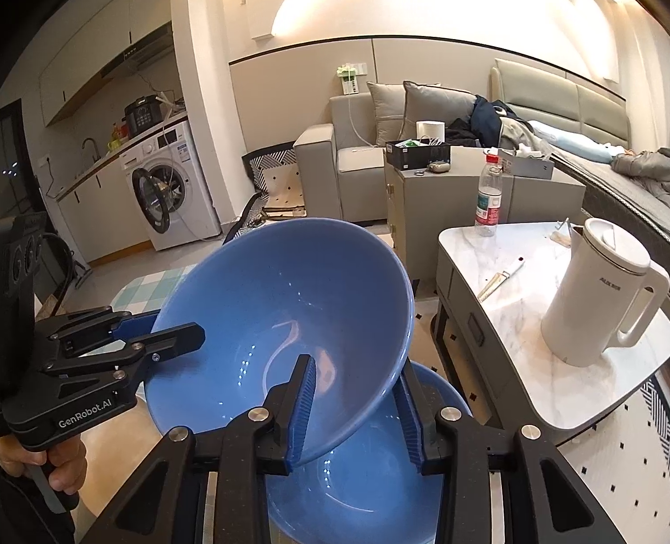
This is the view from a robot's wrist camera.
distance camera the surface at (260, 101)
5.5 ft
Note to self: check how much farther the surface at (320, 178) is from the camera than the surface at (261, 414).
4.1 ft
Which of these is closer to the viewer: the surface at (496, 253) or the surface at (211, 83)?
the surface at (496, 253)
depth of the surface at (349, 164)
4.5 ft
